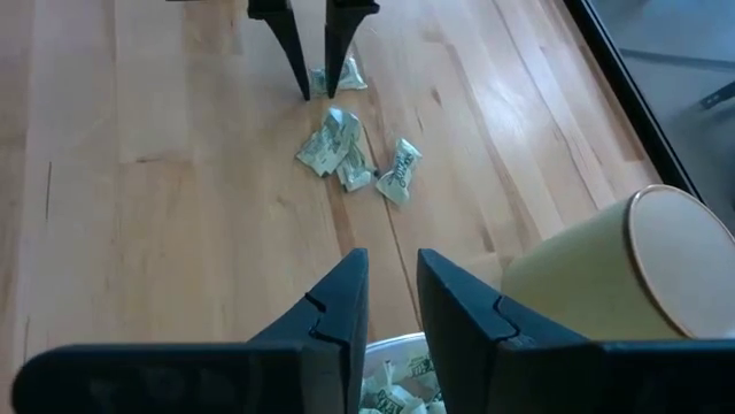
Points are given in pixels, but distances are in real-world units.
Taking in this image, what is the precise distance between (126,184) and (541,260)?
27.3 cm

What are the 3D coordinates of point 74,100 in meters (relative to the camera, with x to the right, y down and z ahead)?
(-0.187, -0.067, 0.237)

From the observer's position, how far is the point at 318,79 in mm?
312

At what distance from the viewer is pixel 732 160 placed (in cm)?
213.9

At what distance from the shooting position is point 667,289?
0.19 metres

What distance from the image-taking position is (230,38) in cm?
29.8

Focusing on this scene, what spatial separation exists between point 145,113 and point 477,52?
32.5 cm

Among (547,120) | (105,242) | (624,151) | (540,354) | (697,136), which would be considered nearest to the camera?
(540,354)

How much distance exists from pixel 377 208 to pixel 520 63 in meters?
0.27

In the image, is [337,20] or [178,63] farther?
[178,63]

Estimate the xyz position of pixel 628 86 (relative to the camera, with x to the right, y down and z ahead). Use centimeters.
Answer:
(32.3, -14.5, 45.3)

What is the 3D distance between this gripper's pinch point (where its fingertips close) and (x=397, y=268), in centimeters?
16.3

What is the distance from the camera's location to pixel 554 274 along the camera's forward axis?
240 mm

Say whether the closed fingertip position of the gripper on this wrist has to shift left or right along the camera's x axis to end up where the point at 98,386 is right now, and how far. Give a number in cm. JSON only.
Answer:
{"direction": "left", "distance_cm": 3.5}

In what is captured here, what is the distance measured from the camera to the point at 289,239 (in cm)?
25.1

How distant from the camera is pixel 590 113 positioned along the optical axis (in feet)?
1.41

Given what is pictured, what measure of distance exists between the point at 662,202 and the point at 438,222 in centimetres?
14.2

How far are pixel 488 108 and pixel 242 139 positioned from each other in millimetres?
240

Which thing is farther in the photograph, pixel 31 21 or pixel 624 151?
pixel 624 151

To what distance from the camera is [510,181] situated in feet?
1.12

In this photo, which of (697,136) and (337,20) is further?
(697,136)

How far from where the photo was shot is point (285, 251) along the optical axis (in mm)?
246

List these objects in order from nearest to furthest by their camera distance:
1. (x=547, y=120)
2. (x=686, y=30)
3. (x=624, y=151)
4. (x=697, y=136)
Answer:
(x=547, y=120) < (x=624, y=151) < (x=697, y=136) < (x=686, y=30)

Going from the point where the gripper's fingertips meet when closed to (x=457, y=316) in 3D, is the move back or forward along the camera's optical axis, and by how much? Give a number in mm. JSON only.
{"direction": "back", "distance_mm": 33}

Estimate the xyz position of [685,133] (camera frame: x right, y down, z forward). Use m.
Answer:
(1.818, -0.404, 2.103)

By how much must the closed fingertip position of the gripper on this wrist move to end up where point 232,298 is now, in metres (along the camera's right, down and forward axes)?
(-0.090, 0.037, 0.115)

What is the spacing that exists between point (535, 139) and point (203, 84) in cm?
31.0
